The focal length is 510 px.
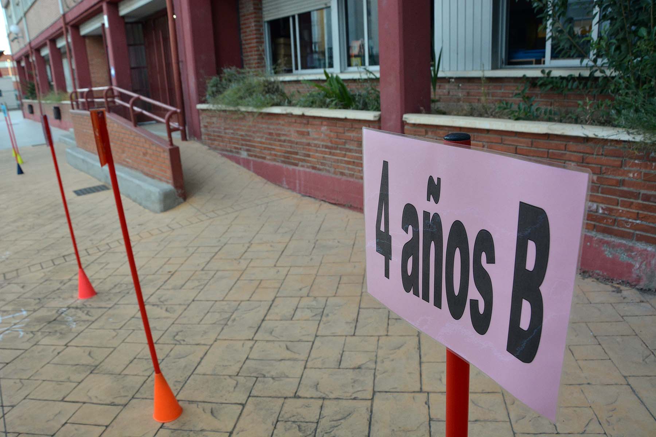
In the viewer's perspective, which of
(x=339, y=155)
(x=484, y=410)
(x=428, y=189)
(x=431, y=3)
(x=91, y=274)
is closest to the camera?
(x=428, y=189)

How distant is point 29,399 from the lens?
10.9 ft

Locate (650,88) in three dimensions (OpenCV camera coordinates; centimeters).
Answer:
(255, -103, 401)

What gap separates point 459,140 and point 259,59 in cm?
1027

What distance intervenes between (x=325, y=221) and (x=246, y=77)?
408cm

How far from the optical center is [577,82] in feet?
16.5

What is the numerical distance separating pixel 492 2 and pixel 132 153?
6098mm

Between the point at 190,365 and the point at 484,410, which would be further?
the point at 190,365

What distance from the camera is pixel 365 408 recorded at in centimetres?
292

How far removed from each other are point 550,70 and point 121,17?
12.1 metres

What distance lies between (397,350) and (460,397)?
6.06 ft

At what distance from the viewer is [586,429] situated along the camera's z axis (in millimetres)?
2582

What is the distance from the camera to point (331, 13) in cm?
978

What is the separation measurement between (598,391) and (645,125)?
194 centimetres

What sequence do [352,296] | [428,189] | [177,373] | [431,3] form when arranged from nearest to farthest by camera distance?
[428,189] < [177,373] < [352,296] < [431,3]

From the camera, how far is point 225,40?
10.7m

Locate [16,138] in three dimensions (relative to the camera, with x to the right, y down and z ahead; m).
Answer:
(-12.52, -3.22, 20.39)

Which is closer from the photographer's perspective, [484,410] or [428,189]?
[428,189]

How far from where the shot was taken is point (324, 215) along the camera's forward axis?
6562 mm

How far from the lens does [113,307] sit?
182 inches

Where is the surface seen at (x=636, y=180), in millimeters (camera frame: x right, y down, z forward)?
(2350, -290, 3859)

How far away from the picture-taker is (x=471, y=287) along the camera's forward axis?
1.40 m

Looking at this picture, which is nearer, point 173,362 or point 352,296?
point 173,362
